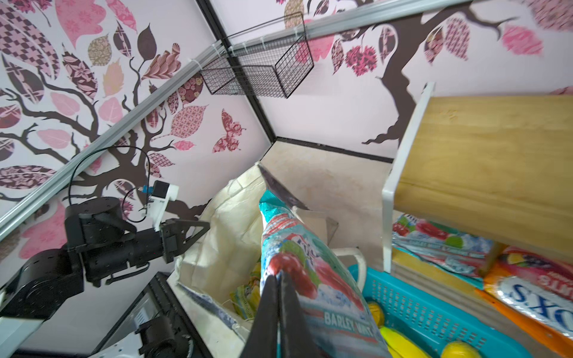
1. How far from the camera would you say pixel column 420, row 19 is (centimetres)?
around 41.5 centimetres
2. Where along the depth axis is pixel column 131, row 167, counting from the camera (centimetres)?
around 64.0 centimetres
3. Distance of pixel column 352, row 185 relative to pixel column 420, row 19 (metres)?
around 0.425 metres
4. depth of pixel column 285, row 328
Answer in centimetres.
around 6.3 centimetres
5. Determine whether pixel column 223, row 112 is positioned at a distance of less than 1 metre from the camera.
yes
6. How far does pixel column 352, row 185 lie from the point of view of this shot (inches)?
around 26.2 inches
